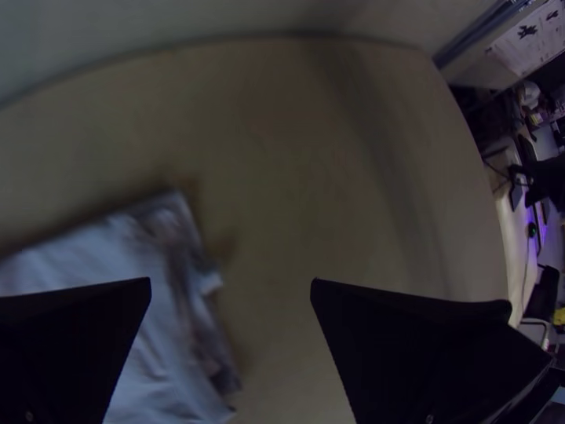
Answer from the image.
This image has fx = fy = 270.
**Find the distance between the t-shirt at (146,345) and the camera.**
18.2 cm.

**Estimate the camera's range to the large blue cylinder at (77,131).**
I don't see the large blue cylinder anywhere in the frame.

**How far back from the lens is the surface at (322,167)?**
Approximately 31.7 cm.

